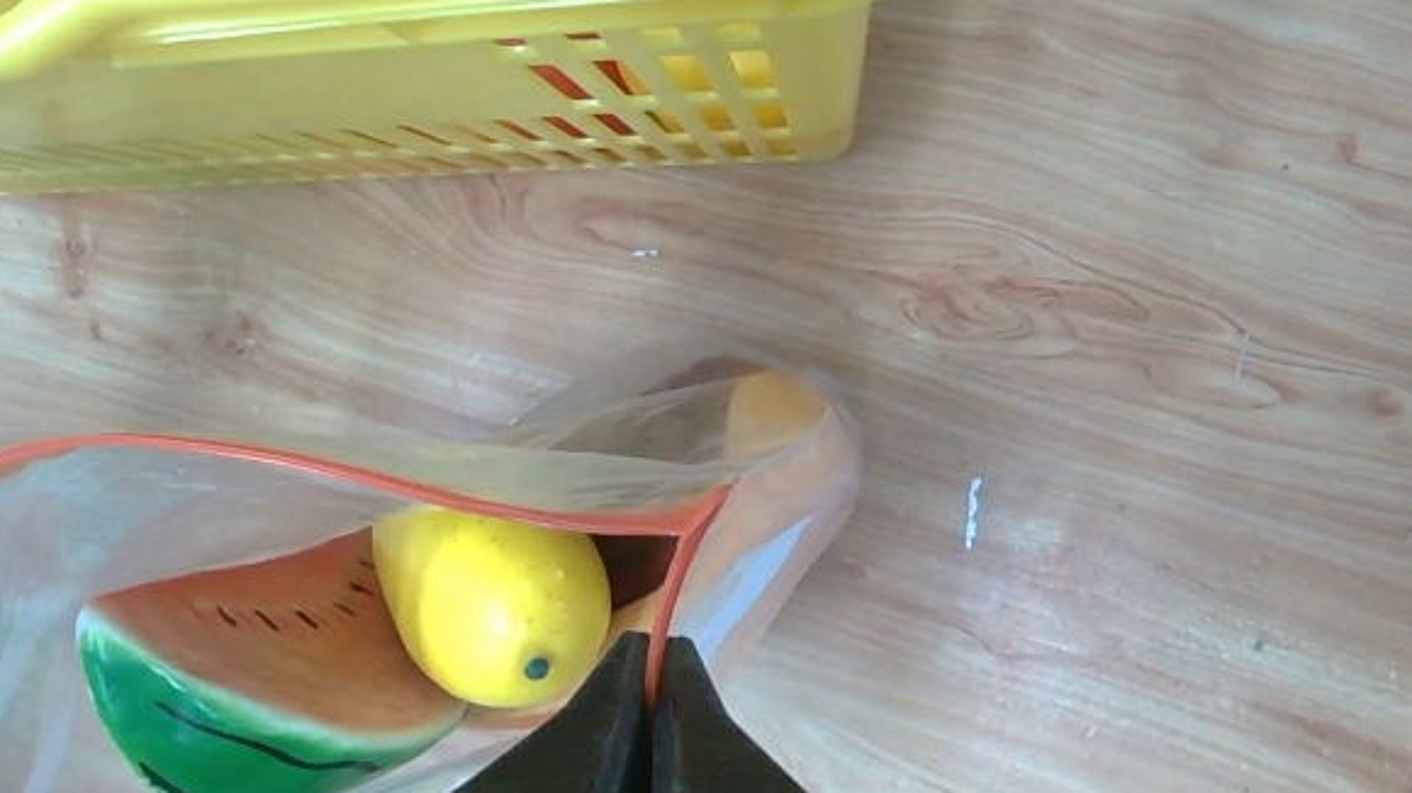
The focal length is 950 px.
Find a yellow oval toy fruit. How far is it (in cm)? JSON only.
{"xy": [497, 602], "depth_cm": 25.3}
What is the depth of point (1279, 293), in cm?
31.5
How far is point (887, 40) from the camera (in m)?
0.332
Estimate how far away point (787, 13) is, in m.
0.129
